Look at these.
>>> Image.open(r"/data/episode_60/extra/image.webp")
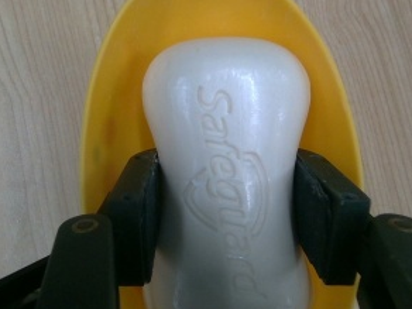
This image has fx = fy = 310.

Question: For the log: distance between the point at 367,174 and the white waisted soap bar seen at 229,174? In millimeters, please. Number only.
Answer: 92

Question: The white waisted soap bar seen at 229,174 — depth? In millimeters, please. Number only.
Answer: 82

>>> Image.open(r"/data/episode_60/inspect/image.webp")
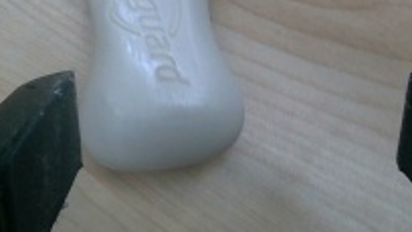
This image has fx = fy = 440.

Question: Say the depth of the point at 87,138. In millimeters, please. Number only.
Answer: 135

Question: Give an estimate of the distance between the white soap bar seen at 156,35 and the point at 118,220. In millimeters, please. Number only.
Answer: 62

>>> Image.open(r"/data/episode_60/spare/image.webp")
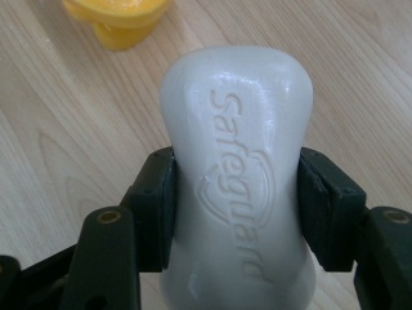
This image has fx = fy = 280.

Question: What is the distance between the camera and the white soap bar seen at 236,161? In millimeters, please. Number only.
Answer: 83

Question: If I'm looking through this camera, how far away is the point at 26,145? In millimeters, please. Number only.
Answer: 163

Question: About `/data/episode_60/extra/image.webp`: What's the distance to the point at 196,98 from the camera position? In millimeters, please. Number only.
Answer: 82

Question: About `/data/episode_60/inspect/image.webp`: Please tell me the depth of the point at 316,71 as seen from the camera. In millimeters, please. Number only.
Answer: 163

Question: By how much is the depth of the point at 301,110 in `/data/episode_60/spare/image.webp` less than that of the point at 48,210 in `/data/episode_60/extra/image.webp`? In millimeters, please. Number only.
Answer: 47

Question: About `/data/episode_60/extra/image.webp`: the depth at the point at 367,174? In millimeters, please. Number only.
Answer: 143

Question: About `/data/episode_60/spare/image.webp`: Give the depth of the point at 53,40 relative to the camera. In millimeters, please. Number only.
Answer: 173

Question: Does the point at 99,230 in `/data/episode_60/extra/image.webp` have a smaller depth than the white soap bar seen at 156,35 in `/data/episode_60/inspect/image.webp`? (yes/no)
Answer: Yes

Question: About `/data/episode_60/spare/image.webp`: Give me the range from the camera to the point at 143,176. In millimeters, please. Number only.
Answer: 79

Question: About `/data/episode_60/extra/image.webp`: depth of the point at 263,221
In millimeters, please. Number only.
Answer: 82

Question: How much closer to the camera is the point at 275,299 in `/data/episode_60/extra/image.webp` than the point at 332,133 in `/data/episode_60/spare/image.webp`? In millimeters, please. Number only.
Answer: 92

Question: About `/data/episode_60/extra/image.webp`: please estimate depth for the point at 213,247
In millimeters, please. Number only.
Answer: 81

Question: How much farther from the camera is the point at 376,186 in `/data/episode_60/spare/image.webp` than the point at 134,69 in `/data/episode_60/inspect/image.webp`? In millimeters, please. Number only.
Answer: 39

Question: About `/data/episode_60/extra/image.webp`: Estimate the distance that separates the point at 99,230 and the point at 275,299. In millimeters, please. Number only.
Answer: 50

